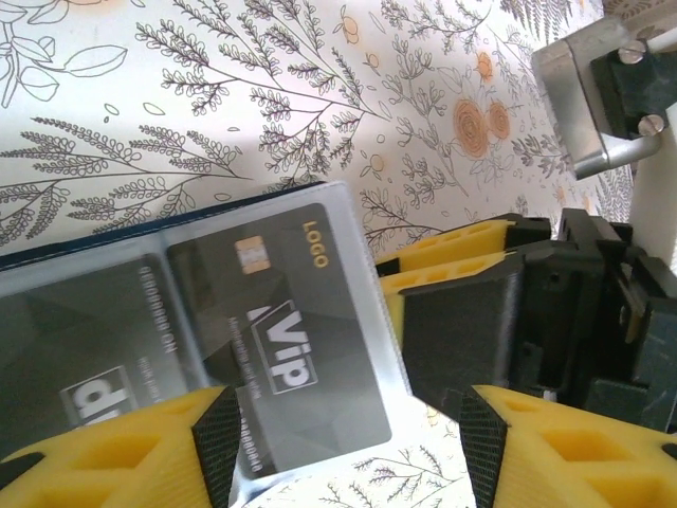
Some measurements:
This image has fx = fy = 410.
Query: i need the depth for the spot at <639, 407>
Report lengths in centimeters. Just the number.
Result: 10.3
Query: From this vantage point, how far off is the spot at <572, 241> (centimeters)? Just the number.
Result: 13.0
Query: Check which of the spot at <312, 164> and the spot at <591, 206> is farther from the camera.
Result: spot at <591, 206>
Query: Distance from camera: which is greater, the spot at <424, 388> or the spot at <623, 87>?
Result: spot at <424, 388>
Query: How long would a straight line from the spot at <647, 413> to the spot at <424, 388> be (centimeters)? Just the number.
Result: 6.2
